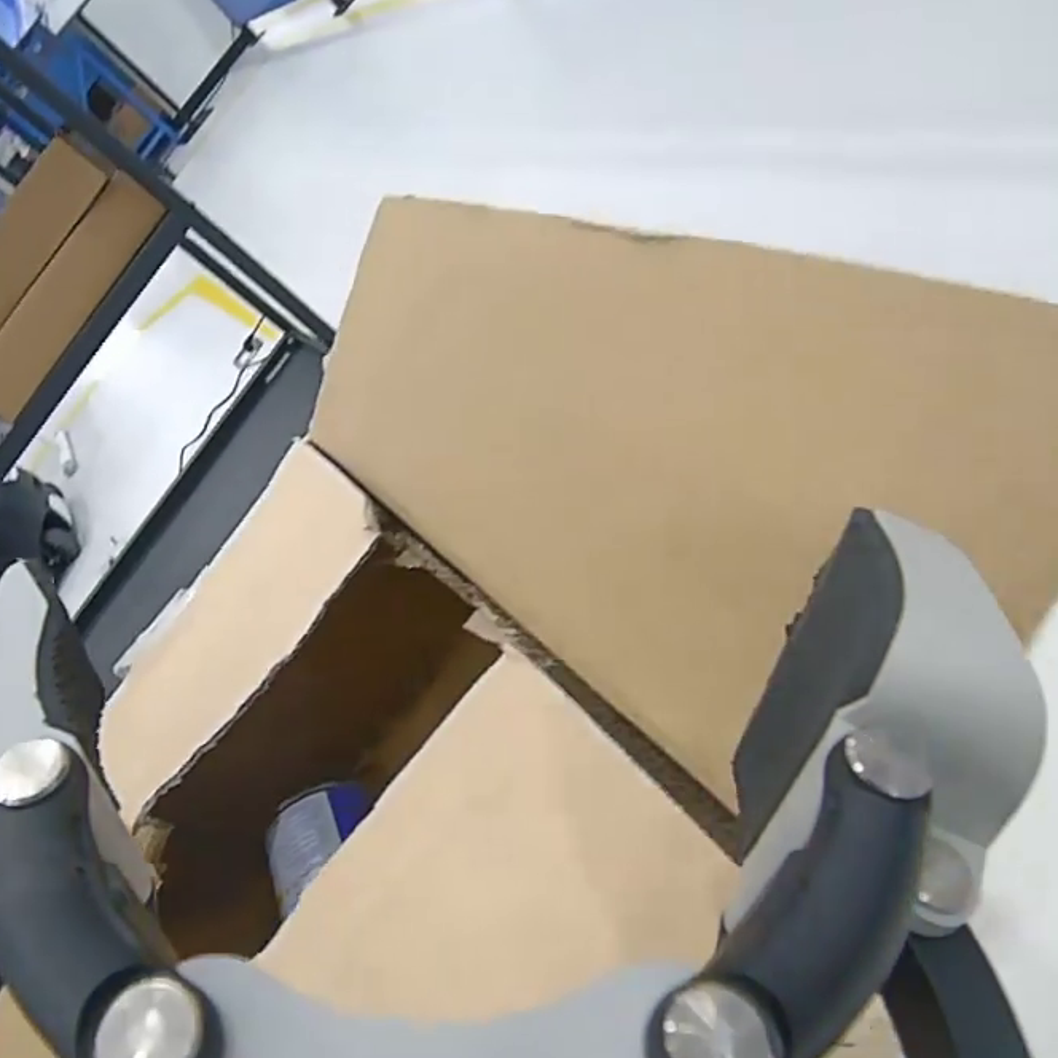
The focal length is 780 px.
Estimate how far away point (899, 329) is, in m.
0.157
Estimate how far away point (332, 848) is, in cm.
36.8
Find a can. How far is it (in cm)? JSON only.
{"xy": [314, 822], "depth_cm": 38.1}
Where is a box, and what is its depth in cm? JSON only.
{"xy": [123, 215], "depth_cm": 85.0}
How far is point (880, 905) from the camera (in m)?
0.064
